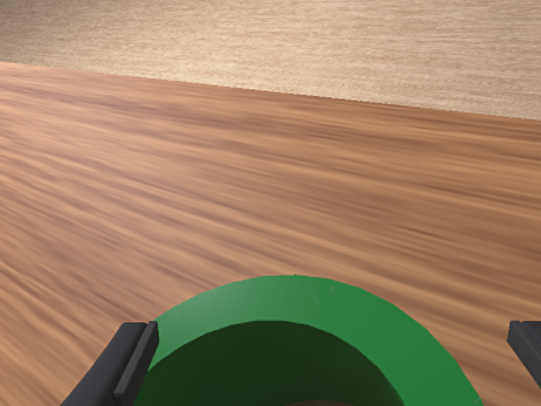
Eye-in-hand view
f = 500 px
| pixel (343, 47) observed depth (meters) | 1.63 |
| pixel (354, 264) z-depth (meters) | 0.18 |
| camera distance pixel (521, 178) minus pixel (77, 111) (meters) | -0.18 |
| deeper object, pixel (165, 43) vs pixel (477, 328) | pixel (165, 43) |
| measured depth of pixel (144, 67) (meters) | 2.09 |
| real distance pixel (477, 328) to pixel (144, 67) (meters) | 2.10 |
